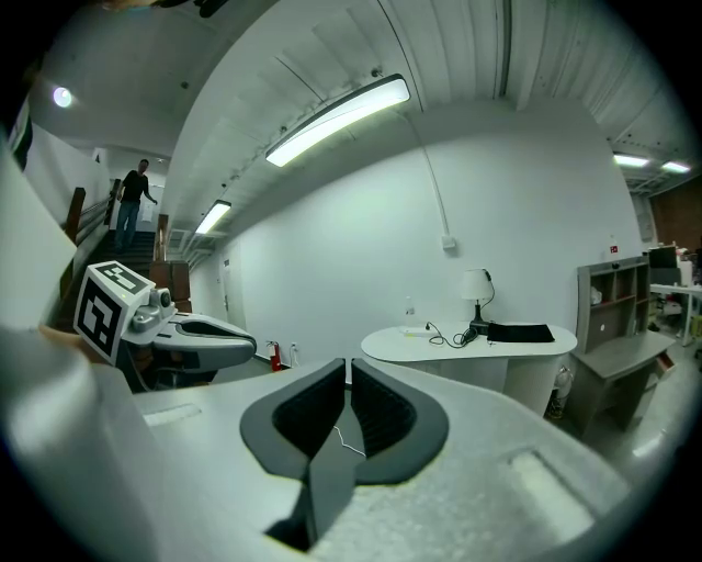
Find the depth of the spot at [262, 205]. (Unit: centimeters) 218 centimeters.
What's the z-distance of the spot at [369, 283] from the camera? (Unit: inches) 54 inches.
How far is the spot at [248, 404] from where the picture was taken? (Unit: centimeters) 4 centimeters.
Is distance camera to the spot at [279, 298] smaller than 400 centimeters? Yep.
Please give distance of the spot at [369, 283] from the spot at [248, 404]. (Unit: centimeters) 135 centimeters.
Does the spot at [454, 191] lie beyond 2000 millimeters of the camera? Nope.
